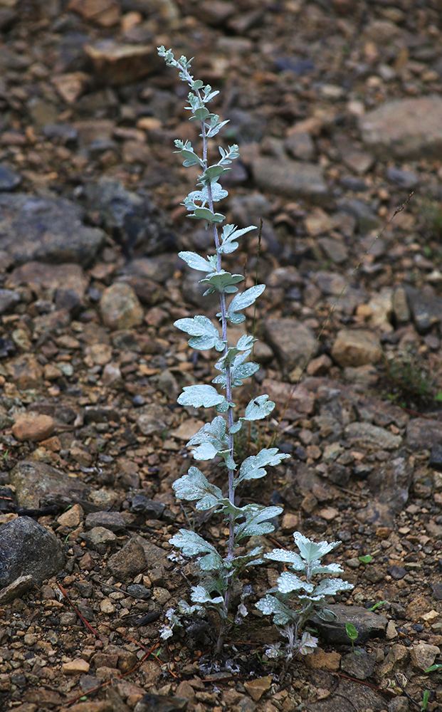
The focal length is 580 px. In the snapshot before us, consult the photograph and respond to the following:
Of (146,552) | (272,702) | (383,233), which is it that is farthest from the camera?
(383,233)

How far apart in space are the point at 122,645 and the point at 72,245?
8.50 ft

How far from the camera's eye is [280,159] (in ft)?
15.9

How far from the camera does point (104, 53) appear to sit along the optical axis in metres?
5.12

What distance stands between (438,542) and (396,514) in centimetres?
21

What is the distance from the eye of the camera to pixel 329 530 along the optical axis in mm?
2645

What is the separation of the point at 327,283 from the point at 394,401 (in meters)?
1.14

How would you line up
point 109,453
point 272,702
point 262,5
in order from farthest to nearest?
1. point 262,5
2. point 109,453
3. point 272,702

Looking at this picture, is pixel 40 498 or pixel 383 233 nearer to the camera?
pixel 40 498

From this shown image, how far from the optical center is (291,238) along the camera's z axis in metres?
4.39

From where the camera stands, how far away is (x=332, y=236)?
4445mm

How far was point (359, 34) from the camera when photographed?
6.16 meters

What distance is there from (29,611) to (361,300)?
2.86 m

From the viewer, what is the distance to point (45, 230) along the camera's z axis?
389 centimetres

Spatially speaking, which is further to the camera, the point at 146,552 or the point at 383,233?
the point at 383,233

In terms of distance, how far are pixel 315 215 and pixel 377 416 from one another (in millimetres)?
1980

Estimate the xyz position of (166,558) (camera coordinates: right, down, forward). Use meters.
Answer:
(-0.23, 0.84, 2.40)

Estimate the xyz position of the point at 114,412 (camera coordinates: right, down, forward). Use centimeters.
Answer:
(-56, 30, 306)

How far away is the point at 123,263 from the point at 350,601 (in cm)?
260

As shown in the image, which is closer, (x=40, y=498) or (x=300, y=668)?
(x=300, y=668)

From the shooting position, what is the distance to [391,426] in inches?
125

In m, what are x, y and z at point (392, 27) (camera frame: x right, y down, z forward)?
(1.83, -3.50, 6.18)

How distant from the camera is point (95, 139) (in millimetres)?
4785
